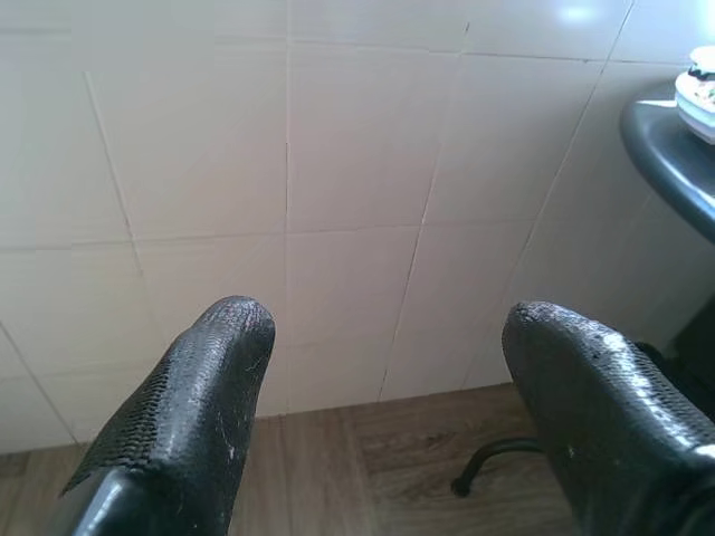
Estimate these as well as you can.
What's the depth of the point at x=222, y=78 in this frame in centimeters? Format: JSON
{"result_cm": 45.7}
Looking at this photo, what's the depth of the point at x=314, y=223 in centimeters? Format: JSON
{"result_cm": 60.8}
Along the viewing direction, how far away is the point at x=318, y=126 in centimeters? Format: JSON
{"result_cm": 51.4}
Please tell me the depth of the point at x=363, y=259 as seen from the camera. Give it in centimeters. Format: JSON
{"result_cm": 67.4}
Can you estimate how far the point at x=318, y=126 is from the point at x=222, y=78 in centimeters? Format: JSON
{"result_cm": 11.3}
